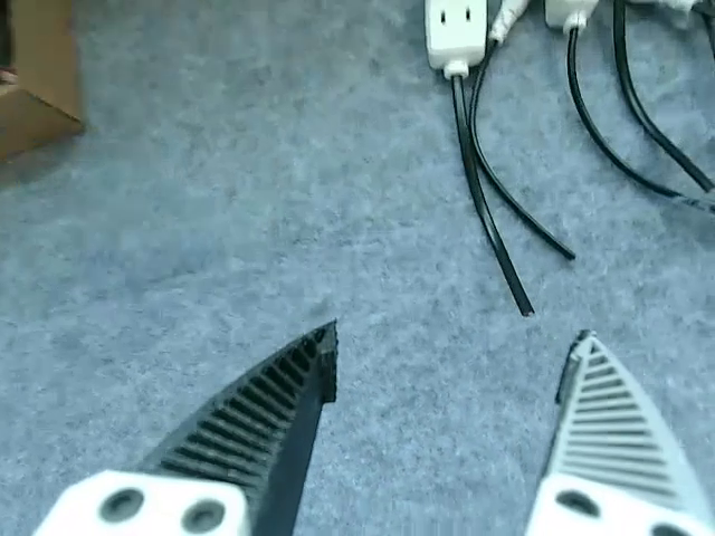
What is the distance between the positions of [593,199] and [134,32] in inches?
12.23

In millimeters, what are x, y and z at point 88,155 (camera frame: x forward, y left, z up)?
(333, 178, 76)

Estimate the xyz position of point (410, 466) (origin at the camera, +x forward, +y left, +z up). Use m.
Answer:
(0.245, -0.024, -0.094)

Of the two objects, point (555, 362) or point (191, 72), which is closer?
point (555, 362)

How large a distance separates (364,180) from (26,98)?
0.694 feet

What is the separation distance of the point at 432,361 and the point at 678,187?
0.142 m

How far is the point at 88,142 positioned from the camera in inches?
13.18

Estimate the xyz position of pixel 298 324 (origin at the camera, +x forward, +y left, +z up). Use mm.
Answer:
(273, 33, -29)

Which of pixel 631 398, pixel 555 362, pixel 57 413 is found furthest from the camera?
pixel 57 413

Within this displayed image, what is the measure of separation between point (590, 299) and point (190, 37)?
0.951ft

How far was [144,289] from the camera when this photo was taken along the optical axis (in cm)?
30.2

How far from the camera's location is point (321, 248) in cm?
27.7

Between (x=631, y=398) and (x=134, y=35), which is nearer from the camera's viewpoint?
(x=631, y=398)

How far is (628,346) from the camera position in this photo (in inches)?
9.07

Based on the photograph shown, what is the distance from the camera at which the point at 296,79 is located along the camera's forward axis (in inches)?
11.92

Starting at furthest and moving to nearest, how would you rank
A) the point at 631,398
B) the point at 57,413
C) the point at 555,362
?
the point at 57,413 → the point at 555,362 → the point at 631,398

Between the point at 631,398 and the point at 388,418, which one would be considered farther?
the point at 388,418

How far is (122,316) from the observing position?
0.303 meters

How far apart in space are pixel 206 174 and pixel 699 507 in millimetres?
289

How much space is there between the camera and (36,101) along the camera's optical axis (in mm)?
308

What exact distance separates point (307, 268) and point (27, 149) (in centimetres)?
22.0

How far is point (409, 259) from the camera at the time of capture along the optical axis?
264mm

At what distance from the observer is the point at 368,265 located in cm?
26.9
